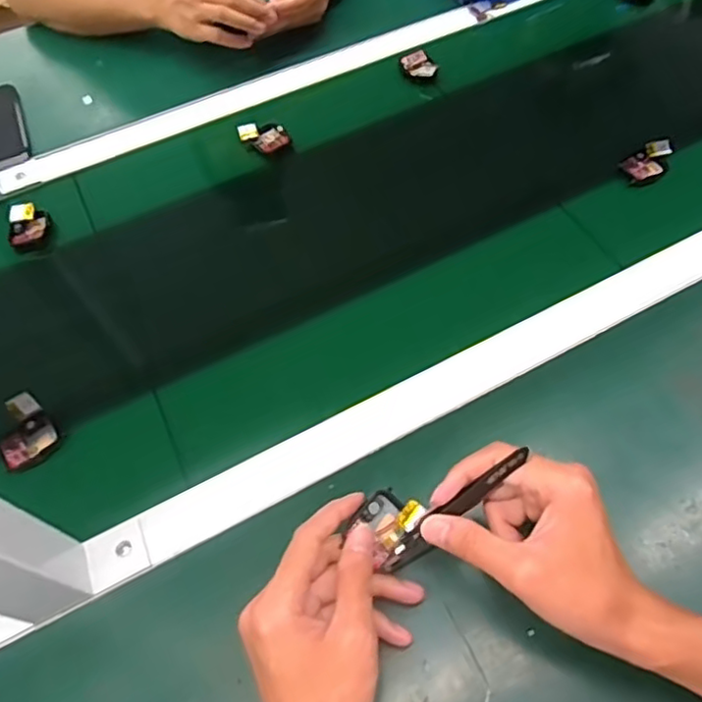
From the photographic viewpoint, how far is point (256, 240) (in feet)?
3.900

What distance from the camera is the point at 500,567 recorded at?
0.347m

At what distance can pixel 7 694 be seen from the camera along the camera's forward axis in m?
0.419

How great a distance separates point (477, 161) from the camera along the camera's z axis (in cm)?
141.1

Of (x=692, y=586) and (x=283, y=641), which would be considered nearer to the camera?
(x=283, y=641)

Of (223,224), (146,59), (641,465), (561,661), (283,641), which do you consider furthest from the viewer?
(223,224)

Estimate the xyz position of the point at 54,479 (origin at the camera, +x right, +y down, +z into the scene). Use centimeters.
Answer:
(-23.1, 9.8, 50.9)

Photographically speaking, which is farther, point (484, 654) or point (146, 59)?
point (146, 59)

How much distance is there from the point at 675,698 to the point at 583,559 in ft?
0.373

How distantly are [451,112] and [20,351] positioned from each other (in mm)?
1024

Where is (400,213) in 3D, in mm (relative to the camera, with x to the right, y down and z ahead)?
(116, -324, 1405)

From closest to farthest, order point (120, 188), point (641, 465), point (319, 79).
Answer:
point (641, 465) → point (120, 188) → point (319, 79)

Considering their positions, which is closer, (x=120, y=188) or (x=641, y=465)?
(x=641, y=465)

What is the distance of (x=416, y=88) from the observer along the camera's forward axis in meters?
0.692

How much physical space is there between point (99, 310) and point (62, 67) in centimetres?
32.7

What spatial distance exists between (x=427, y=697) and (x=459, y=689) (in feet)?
0.065

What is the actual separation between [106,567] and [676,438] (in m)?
0.417

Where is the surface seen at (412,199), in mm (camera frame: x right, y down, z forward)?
(146, -358, 1409)

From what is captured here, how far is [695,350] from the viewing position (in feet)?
1.554

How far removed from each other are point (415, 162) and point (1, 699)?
123.2 cm

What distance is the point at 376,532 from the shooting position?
409mm

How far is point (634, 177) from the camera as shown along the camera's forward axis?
57.7 cm

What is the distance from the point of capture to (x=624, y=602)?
339 millimetres
